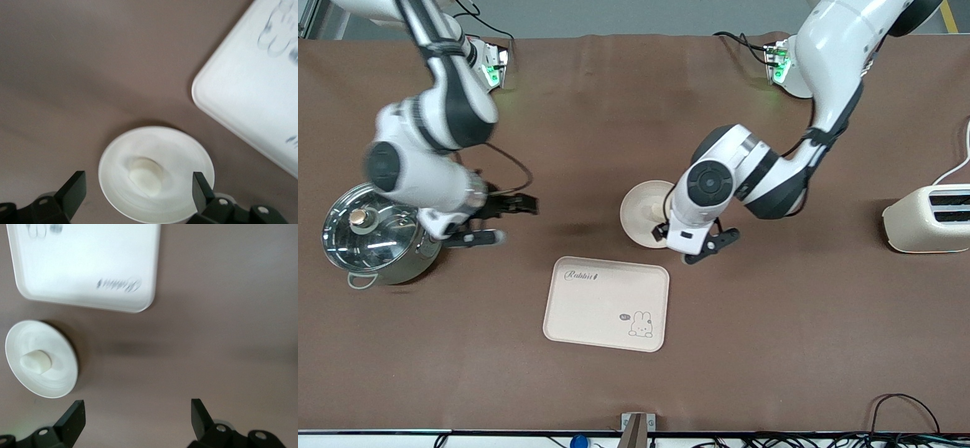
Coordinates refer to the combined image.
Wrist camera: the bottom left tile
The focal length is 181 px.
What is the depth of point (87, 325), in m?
0.389
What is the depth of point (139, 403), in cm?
41.6
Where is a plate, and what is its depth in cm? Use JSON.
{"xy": [58, 382], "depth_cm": 43.3}
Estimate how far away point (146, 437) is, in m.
0.441
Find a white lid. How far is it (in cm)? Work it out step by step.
Pixel: (36, 361)
Edge pixels: (11, 328), (71, 388)
Span in pixels = sqrt((71 - 11)**2 + (388 - 328)**2) = 85 px
Physical span ~ 19.3 cm
Depth = focal length * physical span / span in pixels = 181 * 19.3 / 85 = 41.1 cm
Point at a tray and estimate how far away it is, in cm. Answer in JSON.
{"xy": [88, 261], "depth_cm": 34.0}
